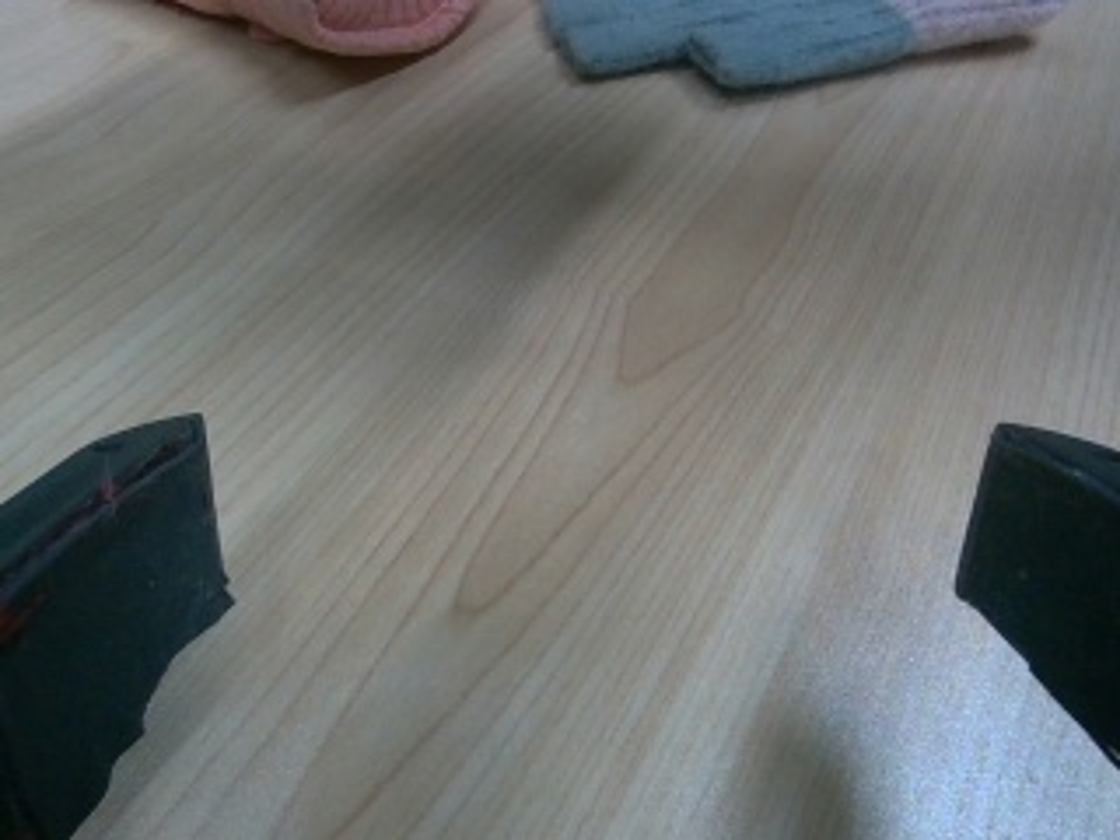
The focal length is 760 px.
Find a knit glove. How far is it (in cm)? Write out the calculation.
Location: (761, 43)
Endpoints: (558, 45), (967, 45)
Size in pixels = 967 - 558 = 409 px
Actual size ≈ 12.9 cm
Depth = focal length * actual size / size in pixels = 760 * 12.9 / 409 = 24.0 cm
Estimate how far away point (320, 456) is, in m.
0.15
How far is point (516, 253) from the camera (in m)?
0.18
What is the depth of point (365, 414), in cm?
15.3
